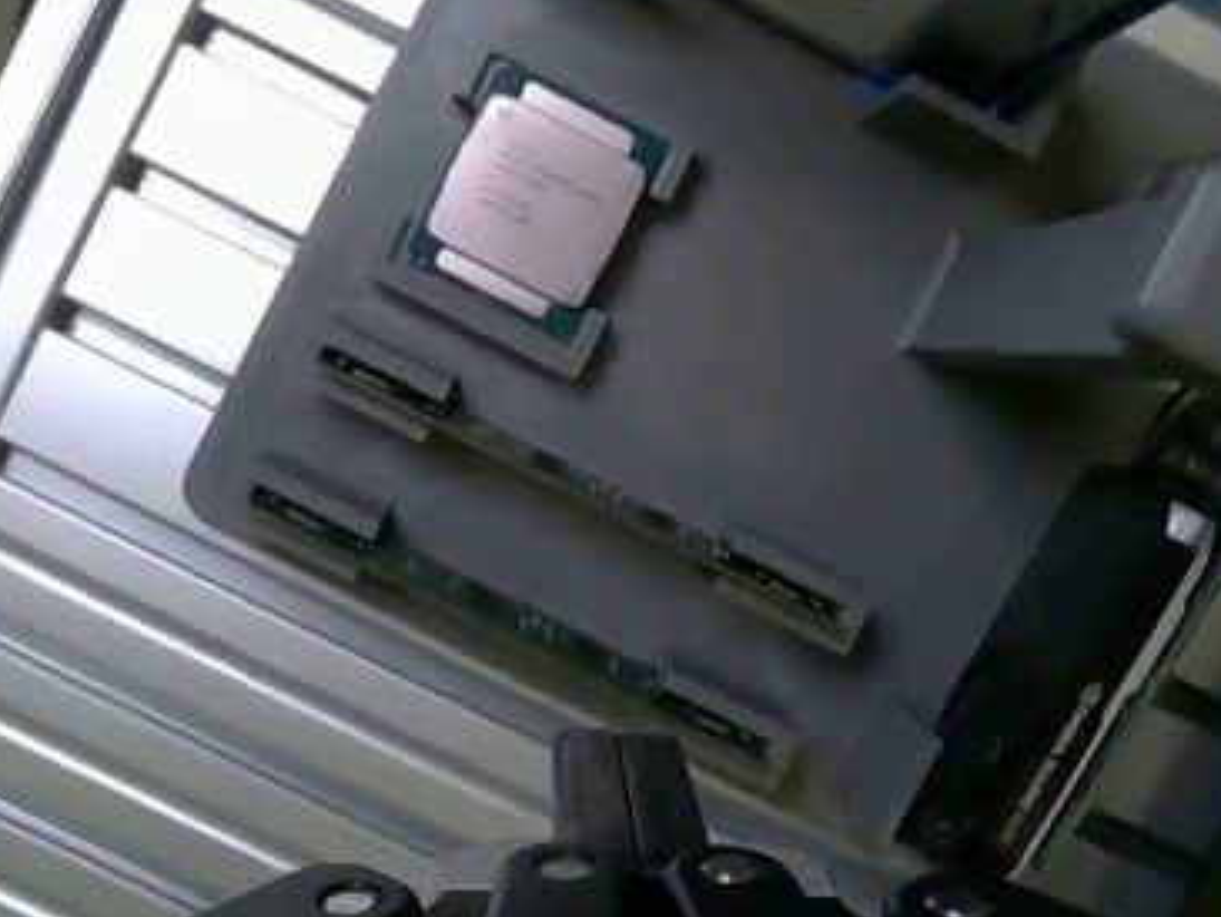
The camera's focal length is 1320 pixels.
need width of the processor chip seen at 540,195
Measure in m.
0.042m

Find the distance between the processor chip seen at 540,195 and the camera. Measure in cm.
30.9cm

